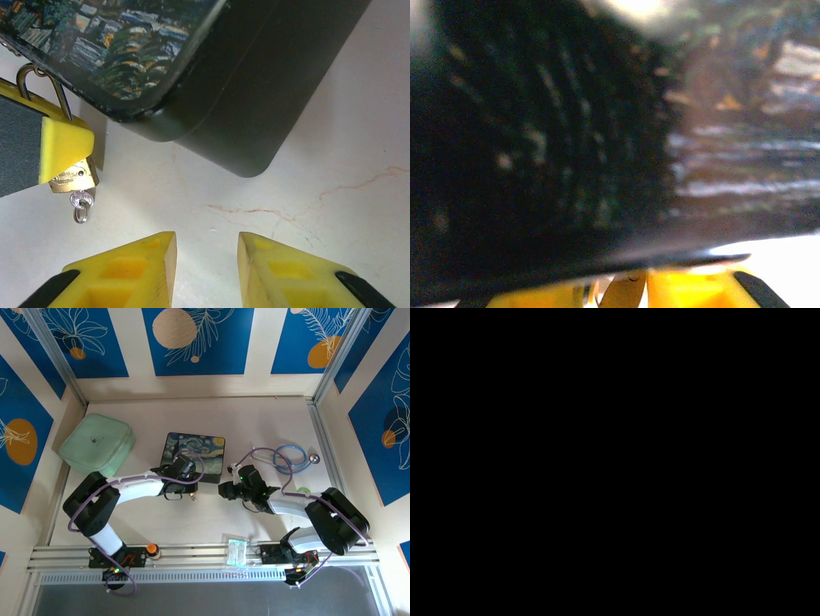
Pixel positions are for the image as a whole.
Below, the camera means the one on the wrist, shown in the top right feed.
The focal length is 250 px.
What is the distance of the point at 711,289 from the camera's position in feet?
0.193

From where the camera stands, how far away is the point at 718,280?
62 mm

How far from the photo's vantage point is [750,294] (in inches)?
2.18
